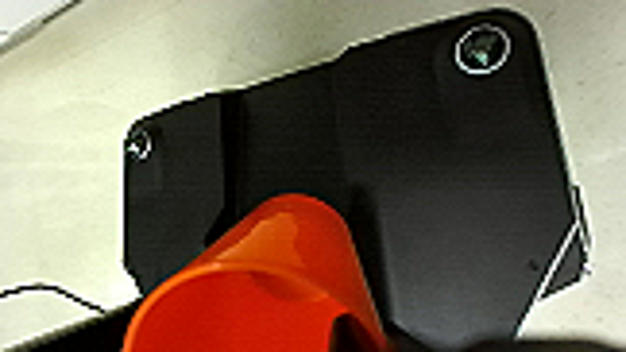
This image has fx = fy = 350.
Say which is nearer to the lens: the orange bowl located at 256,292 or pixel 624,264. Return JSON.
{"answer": "orange bowl located at 256,292"}
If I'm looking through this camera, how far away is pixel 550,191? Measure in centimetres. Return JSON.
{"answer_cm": 34.7}
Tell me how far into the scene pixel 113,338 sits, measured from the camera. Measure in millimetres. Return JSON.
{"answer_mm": 264}
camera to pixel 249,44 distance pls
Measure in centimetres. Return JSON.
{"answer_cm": 84.3}
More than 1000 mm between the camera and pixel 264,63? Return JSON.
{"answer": false}
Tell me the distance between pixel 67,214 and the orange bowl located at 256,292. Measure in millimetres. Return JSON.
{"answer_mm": 1266}
